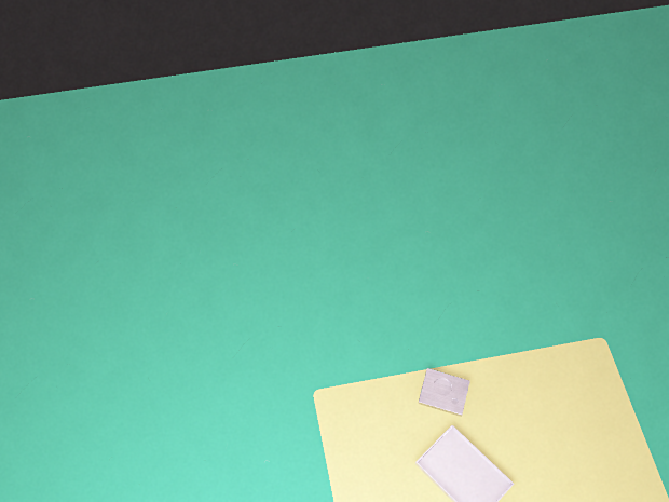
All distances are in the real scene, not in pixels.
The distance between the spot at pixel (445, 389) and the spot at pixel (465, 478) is 5 in.
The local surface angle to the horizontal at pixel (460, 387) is 0 degrees.
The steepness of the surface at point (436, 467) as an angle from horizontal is 0 degrees.
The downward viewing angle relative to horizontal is 61 degrees.
